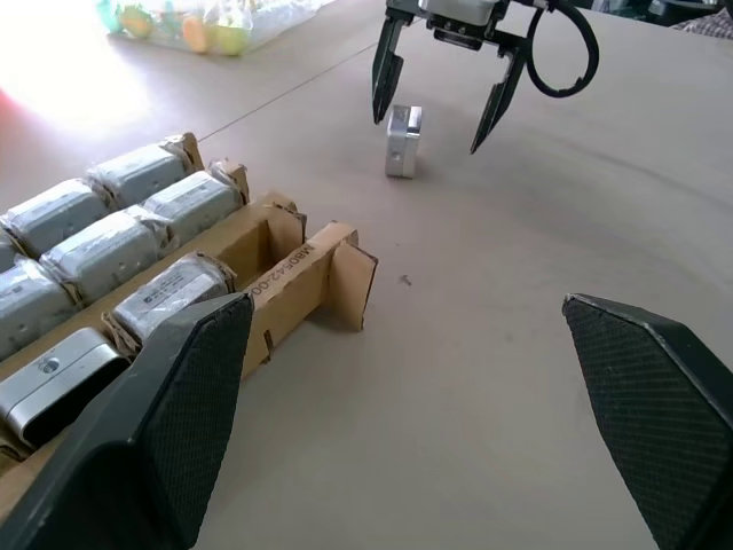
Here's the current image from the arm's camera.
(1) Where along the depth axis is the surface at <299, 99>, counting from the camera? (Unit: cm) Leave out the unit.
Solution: 41.0
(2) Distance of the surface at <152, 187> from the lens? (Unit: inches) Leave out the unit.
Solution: 9.7
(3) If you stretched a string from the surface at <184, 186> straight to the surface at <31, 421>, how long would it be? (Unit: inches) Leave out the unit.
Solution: 5.0
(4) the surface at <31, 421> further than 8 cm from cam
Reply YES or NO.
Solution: YES
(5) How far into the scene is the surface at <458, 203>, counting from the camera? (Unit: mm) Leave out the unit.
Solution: 311
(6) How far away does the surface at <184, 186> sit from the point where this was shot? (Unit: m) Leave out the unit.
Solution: 0.228
